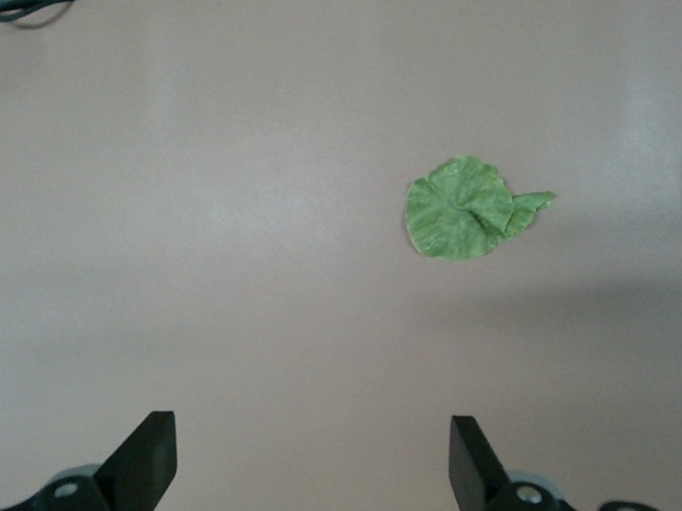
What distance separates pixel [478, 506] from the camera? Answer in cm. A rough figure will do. 12 centimetres.
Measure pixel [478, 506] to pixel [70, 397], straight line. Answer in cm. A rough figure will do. 62 centimetres.
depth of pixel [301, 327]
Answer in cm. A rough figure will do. 54 centimetres.
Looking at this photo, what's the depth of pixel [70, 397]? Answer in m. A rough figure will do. 0.59 metres.
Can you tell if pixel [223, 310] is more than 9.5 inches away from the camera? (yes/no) Yes.
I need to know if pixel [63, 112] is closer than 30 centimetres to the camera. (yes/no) No.
